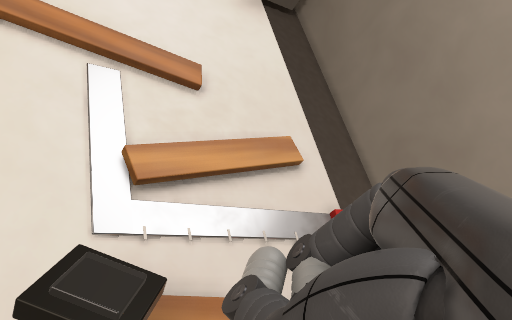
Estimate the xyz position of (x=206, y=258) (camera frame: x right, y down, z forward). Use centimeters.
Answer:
(-6.4, 12.7, 55.2)

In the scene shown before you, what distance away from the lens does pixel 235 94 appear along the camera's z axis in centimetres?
78.7

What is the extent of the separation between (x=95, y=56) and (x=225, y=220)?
32.2 cm

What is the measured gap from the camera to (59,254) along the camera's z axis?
45.8cm

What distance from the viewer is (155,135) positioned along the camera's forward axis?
0.63 metres

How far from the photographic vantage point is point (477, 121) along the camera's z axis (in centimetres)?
180.4

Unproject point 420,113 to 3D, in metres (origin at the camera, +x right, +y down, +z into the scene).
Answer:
(0.787, -0.222, 2.041)

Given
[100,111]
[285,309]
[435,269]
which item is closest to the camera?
[435,269]

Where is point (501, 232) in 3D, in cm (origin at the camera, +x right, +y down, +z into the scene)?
(3.9, 1.1, 6.7)

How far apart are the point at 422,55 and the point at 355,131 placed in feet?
1.73

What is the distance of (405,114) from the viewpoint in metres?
2.11

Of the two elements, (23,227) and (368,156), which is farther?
(368,156)

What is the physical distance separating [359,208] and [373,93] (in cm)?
229.3

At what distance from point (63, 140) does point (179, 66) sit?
0.830 ft

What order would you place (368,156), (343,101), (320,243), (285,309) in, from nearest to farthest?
(285,309) → (320,243) → (368,156) → (343,101)

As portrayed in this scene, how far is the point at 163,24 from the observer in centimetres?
79.5

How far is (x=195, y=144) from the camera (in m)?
0.63

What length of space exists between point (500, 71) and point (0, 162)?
184.5cm

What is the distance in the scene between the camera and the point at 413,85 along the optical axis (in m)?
2.09

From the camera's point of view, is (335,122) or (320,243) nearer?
(320,243)

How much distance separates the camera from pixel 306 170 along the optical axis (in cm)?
76.9

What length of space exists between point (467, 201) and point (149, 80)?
25.82 inches

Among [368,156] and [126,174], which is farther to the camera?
[368,156]
